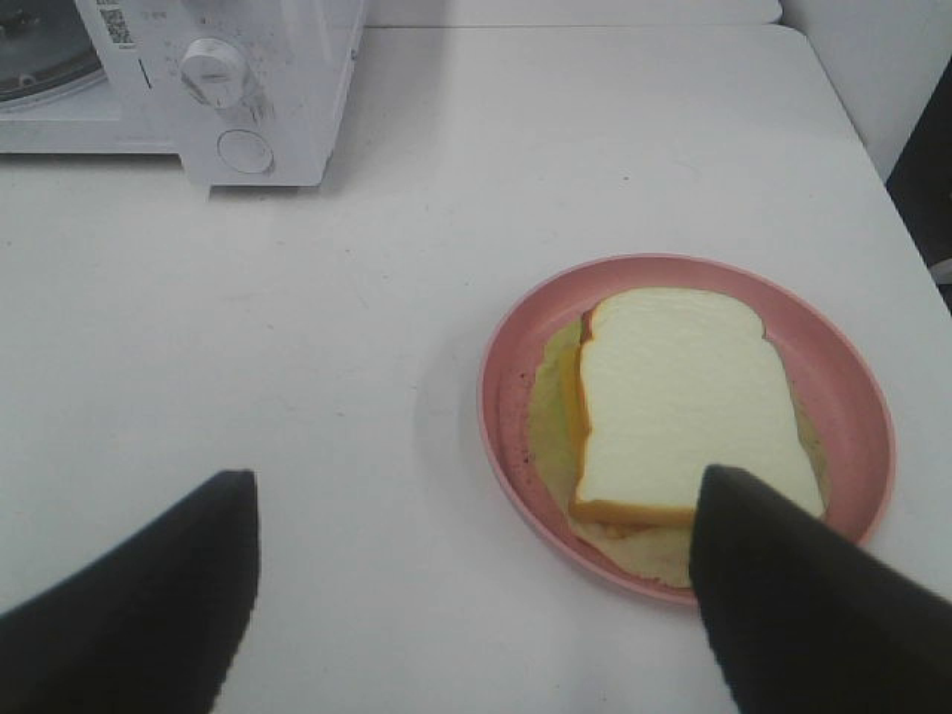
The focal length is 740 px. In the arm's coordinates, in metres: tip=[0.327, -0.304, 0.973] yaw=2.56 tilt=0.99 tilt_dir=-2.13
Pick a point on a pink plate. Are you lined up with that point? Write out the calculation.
Pink plate: pixel (830, 378)
Going straight down, the gripper lands: below the image
Gap right in the image ≈ 0.196 m
Gap up in the image ≈ 0.175 m
Image right, in the arm's axes = (cos(yaw), sin(yaw)) = (cos(2.56), sin(2.56)) = (-0.836, 0.549)
Image up, in the arm's axes = (-sin(yaw), cos(yaw)) = (-0.549, -0.836)
Move = gap right · image right + gap up · image up = 0.196 · (-0.836, 0.549) + 0.175 · (-0.549, -0.836) = (-0.260, -0.039) m
New position = tip + move = (0.327, -0.304) + (-0.260, -0.039) = (0.067, -0.343) m
Distance to move = √((-0.260)² + (-0.039)²) = 0.263 m
Lined up (within 0.02 m)? 0.263 ≥ 0.02, so no
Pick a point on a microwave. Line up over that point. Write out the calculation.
Microwave: pixel (232, 85)
Going straight down, the gripper lands: below the image
Gap right in the image ≈ -0.143 m
Gap up in the image ≈ 0.333 m
Image right, in the arm's axes = (cos(yaw), sin(yaw)) = (cos(2.56), sin(2.56)) = (-0.836, 0.549)
Image up, in the arm's axes = (-sin(yaw), cos(yaw)) = (-0.549, -0.836)
Move = gap right · image right + gap up · image up = -0.143 · (-0.836, 0.549) + 0.333 · (-0.549, -0.836) = (-0.063, -0.357) m
New position = tip + move = (0.327, -0.304) + (-0.063, -0.357) = (0.264, -0.661) m
Distance to move = √((-0.063)² + (-0.357)²) = 0.363 m
Lined up already (within 0.02 m)? 0.363 ≥ 0.02, so no
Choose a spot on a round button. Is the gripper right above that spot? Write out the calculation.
Round button: pixel (246, 152)
Going straight down, the gripper lands: below the image
Gap right in the image ≈ -0.153 m
Gap up in the image ≈ 0.344 m
Image right, in the arm's axes = (cos(yaw), sin(yaw)) = (cos(2.56), sin(2.56)) = (-0.836, 0.549)
Image up, in the arm's axes = (-sin(yaw), cos(yaw)) = (-0.549, -0.836)
Move = gap right · image right + gap up · image up = -0.153 · (-0.836, 0.549) + 0.344 · (-0.549, -0.836) = (-0.061, -0.372) m
New position = tip + move = (0.327, -0.304) + (-0.061, -0.372) = (0.266, -0.676) m
Distance to move = √((-0.061)² + (-0.372)²) = 0.377 m
Lined up (within 0.02 m)? 0.377 ≥ 0.02, so no
